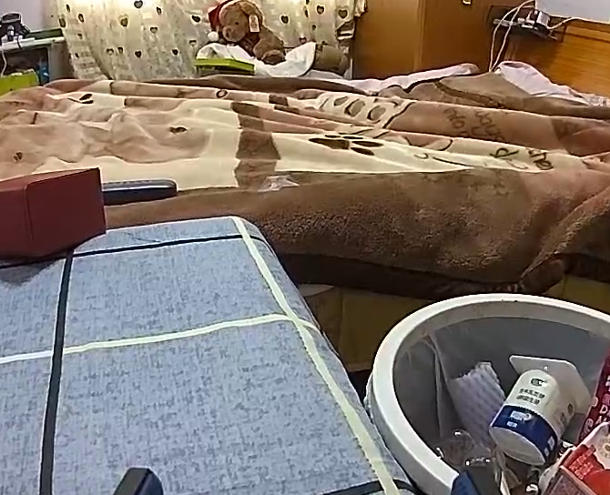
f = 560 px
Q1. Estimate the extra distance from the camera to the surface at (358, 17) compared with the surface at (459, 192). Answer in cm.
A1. 181.5 cm

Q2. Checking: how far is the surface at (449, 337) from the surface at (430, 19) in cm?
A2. 193.5 cm

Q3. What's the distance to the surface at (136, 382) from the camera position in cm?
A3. 30.4 cm

